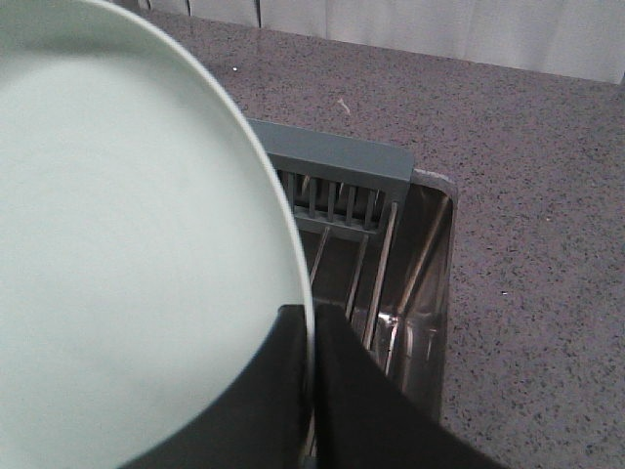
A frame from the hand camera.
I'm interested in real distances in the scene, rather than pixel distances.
* **Euclidean the spot at column 439, row 428–the spot at column 446, row 225:** 296 mm.
* **Euclidean the spot at column 195, row 295–the spot at column 125, row 210:** 34 mm.
* **Euclidean the spot at column 389, row 56–the spot at column 464, row 105:** 102 mm.
* **distance camera to the spot at column 389, row 56:** 496 mm.
